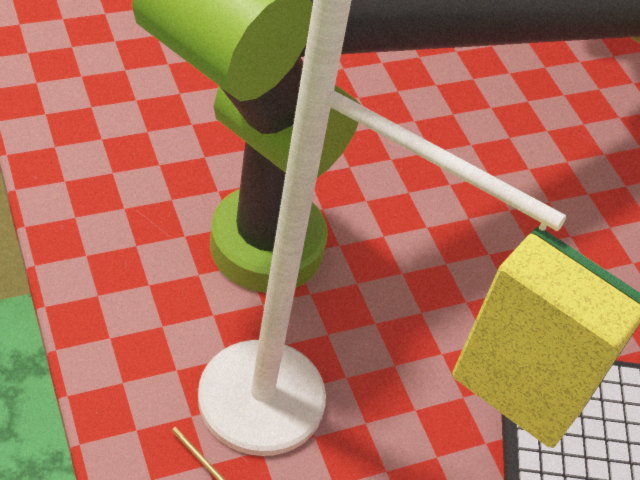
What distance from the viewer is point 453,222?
1042 millimetres

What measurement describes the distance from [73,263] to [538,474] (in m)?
0.436

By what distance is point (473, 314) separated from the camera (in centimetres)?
97.6

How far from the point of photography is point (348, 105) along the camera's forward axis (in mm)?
607

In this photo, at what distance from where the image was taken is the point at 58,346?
897 millimetres

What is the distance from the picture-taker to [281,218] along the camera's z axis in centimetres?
70.1

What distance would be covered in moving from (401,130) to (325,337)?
0.376 m

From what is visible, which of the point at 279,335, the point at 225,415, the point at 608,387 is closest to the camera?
the point at 279,335

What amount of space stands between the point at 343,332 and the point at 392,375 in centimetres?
5.8

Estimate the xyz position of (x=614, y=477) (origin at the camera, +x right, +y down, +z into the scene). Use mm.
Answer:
(238, 192, 870)

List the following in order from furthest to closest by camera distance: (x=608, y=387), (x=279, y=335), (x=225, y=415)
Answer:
(x=608, y=387) > (x=225, y=415) > (x=279, y=335)

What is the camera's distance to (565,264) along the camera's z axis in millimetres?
558

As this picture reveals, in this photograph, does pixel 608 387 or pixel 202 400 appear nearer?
pixel 202 400

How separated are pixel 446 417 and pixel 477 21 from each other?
0.327 metres

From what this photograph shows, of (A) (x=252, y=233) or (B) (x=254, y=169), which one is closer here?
(B) (x=254, y=169)

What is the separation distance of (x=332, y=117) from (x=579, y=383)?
1.081 ft

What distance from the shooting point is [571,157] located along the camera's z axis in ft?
3.673

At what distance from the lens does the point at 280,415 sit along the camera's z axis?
2.850ft

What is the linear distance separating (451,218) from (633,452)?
0.283m

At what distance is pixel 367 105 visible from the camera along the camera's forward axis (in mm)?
1128

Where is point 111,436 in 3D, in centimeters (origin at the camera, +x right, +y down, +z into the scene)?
(-16.5, 15.5, 85.3)

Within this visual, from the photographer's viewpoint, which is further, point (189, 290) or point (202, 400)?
point (189, 290)

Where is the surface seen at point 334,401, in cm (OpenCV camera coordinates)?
(1.2, 13.5, 90.0)
